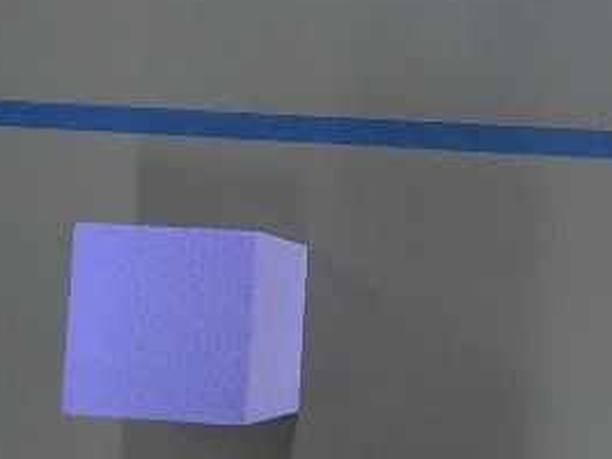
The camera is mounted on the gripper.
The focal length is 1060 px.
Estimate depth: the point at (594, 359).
0.364 m
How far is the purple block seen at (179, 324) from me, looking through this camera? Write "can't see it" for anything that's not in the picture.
0.338 m
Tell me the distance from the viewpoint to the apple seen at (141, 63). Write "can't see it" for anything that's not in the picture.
can't see it
